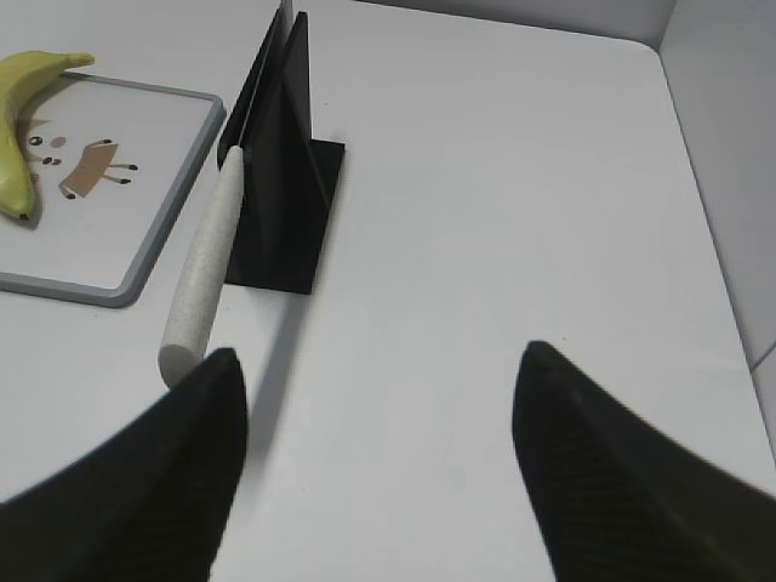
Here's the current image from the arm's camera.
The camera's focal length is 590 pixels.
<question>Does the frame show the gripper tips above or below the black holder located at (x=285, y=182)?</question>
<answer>Below</answer>
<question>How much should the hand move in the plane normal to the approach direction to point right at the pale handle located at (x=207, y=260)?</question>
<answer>8 cm to the left, 4 cm down</answer>
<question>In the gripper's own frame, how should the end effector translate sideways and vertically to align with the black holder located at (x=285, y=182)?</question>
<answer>6 cm to the left, 4 cm down</answer>
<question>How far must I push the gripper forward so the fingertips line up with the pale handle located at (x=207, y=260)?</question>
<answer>16 cm</answer>
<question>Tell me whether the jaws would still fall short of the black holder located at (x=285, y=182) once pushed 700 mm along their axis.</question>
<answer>No</answer>
